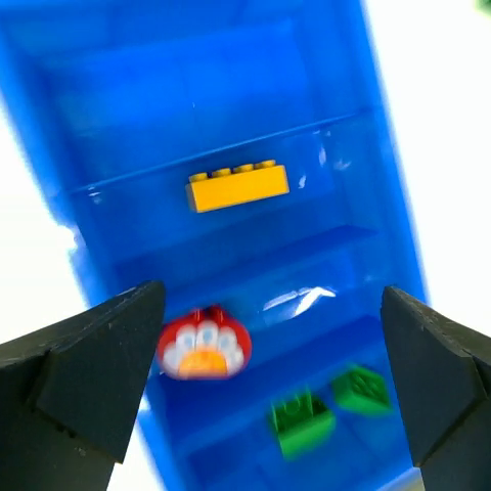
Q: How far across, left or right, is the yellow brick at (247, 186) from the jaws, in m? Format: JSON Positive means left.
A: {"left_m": 0.021}
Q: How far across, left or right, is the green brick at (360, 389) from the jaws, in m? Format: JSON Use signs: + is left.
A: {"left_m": -0.066}
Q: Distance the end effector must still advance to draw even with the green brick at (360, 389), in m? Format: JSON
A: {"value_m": 0.038}
